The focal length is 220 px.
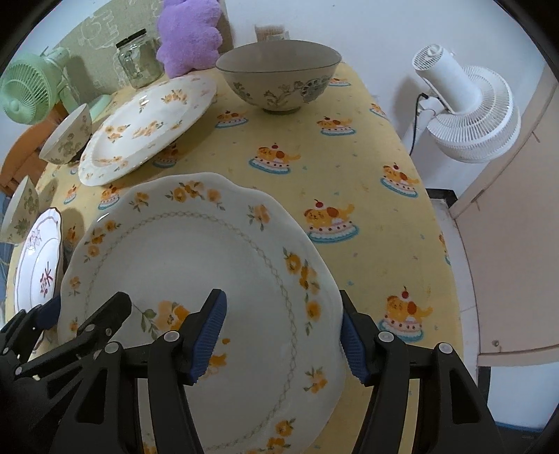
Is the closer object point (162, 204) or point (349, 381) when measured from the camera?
point (349, 381)

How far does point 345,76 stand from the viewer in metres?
0.249

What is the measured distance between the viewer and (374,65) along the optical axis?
1.222ft

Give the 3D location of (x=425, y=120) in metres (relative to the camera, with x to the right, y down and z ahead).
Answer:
(0.341, -0.275, 0.355)

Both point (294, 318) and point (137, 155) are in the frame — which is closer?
point (294, 318)

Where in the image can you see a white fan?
[468, 105]

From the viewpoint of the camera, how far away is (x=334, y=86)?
234 mm

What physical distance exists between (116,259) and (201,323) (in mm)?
104

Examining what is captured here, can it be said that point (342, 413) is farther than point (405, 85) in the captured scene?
No

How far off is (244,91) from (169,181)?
11.0 centimetres

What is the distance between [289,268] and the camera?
0.368 feet

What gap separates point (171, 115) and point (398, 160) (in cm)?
27.4

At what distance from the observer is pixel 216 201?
13.0cm

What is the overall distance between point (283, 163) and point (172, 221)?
102 mm

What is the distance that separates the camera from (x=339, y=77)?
246mm

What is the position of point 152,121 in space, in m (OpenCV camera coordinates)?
(-0.171, -0.162, 0.226)

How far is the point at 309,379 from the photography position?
92mm

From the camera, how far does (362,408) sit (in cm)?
9.9
